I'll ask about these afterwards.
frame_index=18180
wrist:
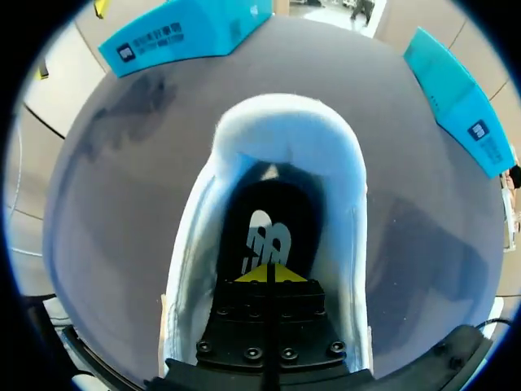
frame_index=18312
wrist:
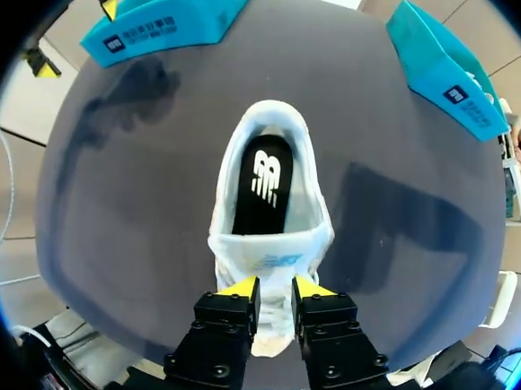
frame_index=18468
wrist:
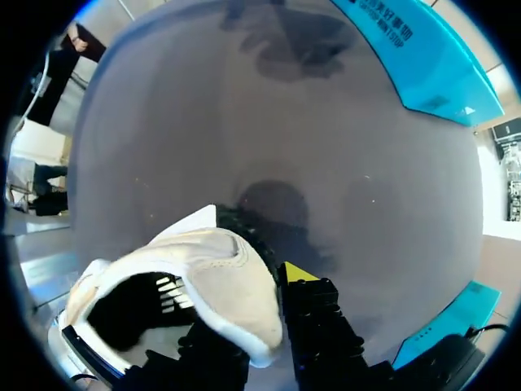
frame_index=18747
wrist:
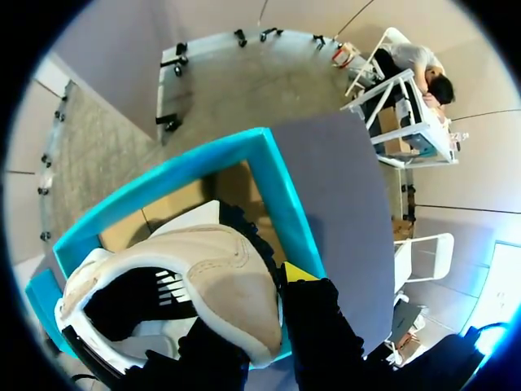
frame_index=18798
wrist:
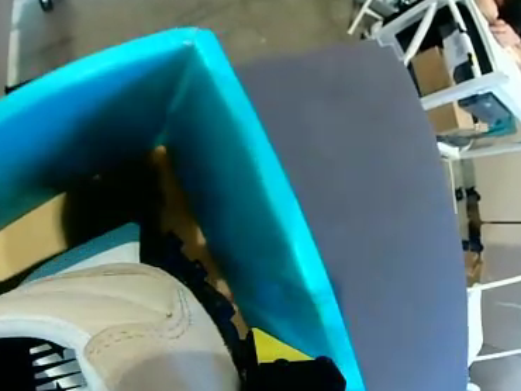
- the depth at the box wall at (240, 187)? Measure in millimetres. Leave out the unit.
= 106
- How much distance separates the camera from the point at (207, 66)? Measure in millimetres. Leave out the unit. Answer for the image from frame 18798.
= 84
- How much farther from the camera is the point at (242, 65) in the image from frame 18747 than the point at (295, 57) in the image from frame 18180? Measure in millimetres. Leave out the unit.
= 800
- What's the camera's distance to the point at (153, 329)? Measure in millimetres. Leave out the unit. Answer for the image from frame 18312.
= 224
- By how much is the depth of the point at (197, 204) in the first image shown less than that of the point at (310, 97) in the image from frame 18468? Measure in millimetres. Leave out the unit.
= 94
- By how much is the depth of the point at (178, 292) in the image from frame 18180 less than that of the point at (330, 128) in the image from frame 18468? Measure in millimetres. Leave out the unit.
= 100
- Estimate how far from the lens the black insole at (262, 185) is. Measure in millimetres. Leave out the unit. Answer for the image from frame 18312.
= 204
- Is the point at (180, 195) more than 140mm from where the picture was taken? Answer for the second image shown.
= Yes.
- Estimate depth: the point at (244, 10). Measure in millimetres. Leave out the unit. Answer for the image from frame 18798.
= 1119
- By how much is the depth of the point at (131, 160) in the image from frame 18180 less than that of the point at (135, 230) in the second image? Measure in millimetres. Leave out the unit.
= 79
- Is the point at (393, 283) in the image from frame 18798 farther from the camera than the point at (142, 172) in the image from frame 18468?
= Yes.
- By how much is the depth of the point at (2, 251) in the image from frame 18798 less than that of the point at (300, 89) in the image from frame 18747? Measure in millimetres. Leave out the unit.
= 974
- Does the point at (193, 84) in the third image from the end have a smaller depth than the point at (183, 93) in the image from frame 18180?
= Yes.
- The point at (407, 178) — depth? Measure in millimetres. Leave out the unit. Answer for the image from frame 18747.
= 1494
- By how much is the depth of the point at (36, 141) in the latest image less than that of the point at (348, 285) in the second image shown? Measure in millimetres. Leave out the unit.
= 143
